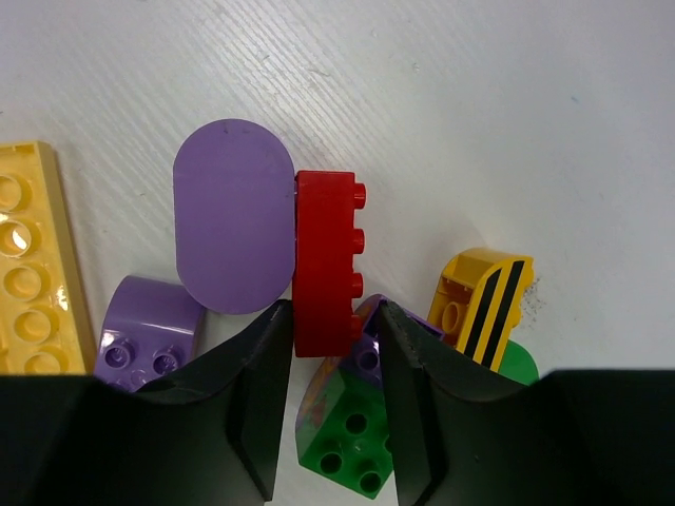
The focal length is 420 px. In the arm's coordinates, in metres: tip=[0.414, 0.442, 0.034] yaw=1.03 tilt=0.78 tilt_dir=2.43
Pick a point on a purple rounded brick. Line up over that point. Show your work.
Purple rounded brick: pixel (233, 169)
Going straight down, the gripper lands at: (334, 309)
Gap right in the image: about -0.031 m
Gap up in the image: about 0.046 m
Image right, in the arm's axes = (cos(yaw), sin(yaw)) = (cos(1.03), sin(1.03)) = (0.515, 0.857)
Image up, in the arm's axes = (-sin(yaw), cos(yaw)) = (-0.857, 0.515)
Move = gap right * image right + gap up * image up = -0.031 * (0.515, 0.857) + 0.046 * (-0.857, 0.515) = (-0.055, -0.003) m
Goal = tip + move = (0.414, 0.442) + (-0.055, -0.003) = (0.359, 0.439) m
Length of the move = sqrt((-0.055)^2 + (-0.003)^2) = 0.055 m
Lined up already (within 0.02 m)? 0.055 >= 0.02, so no
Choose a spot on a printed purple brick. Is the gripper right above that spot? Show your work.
Printed purple brick: pixel (153, 316)
Going straight down, the gripper lands at: (334, 309)
Gap right in the image: about -0.063 m
Gap up in the image: about -0.002 m
Image right, in the arm's axes = (cos(yaw), sin(yaw)) = (cos(1.03), sin(1.03)) = (0.515, 0.857)
Image up, in the arm's axes = (-sin(yaw), cos(yaw)) = (-0.857, 0.515)
Move = gap right * image right + gap up * image up = -0.063 * (0.515, 0.857) + (-0.002) * (-0.857, 0.515) = (-0.031, -0.055) m
Goal = tip + move = (0.414, 0.442) + (-0.031, -0.055) = (0.383, 0.387) m
Length of the move = sqrt((-0.031)^2 + (-0.055)^2) = 0.063 m
Lined up (within 0.02 m)? 0.063 >= 0.02, so no
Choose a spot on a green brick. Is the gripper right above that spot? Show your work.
Green brick: pixel (343, 431)
Going straight down, the gripper lands at: (334, 309)
Gap right in the image: about 0.001 m
Gap up in the image: about -0.039 m
Image right, in the arm's axes = (cos(yaw), sin(yaw)) = (cos(1.03), sin(1.03)) = (0.515, 0.857)
Image up, in the arm's axes = (-sin(yaw), cos(yaw)) = (-0.857, 0.515)
Move = gap right * image right + gap up * image up = 0.001 * (0.515, 0.857) + (-0.039) * (-0.857, 0.515) = (0.034, -0.019) m
Goal = tip + move = (0.414, 0.442) + (0.034, -0.019) = (0.448, 0.423) m
Length of the move = sqrt(0.034^2 + (-0.019)^2) = 0.039 m
Lined up (within 0.02 m)? 0.039 >= 0.02, so no
